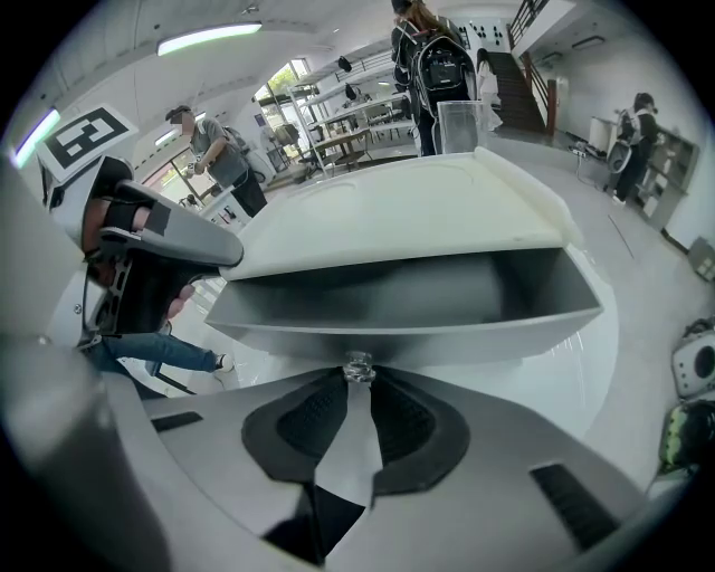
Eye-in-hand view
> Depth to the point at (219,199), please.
0.649m
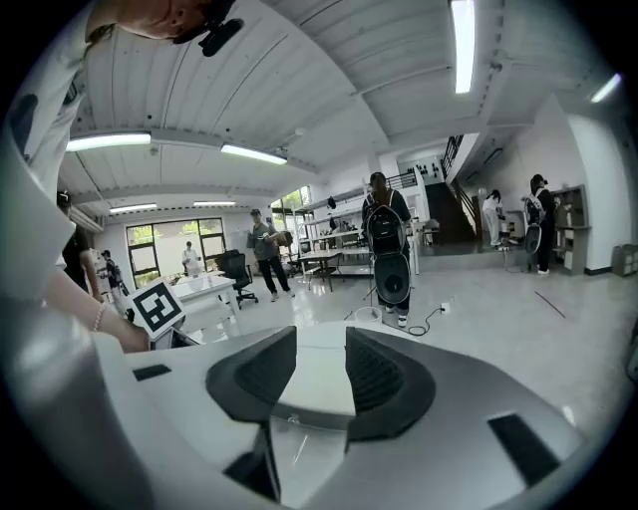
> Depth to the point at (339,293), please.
2.602m
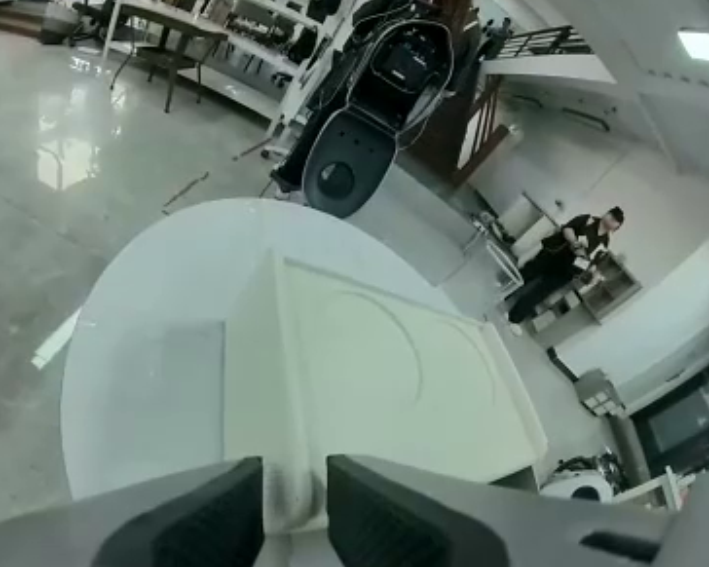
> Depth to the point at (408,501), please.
0.064m
